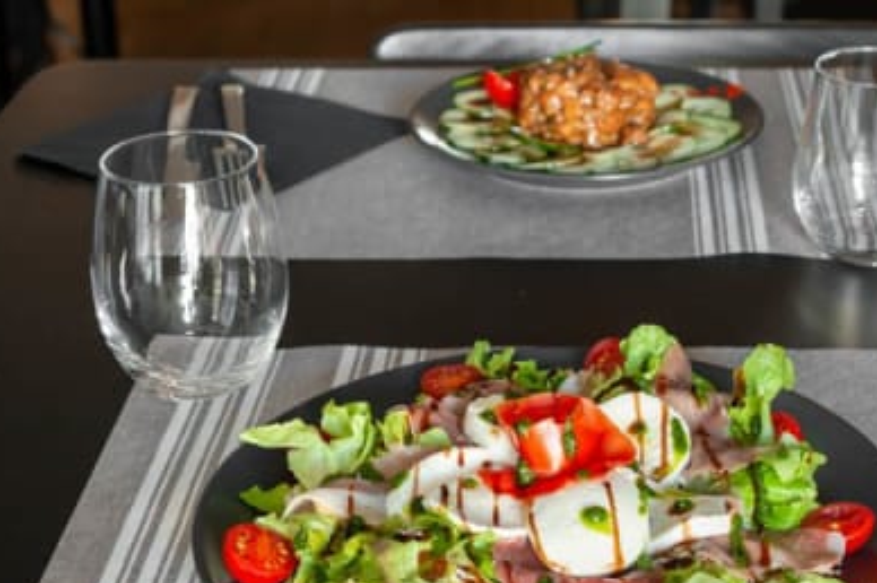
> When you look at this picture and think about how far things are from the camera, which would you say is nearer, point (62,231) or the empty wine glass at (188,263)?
The empty wine glass at (188,263) is closer to the camera.
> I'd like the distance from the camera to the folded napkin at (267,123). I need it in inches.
Roughly 62.8 inches from the viewpoint.
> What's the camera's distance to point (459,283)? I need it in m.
The camera is 1.406 metres from point (459,283).
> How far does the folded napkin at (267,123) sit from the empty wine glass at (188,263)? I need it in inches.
Straight line: 14.8 inches.
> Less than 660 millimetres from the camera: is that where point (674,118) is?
Nope.
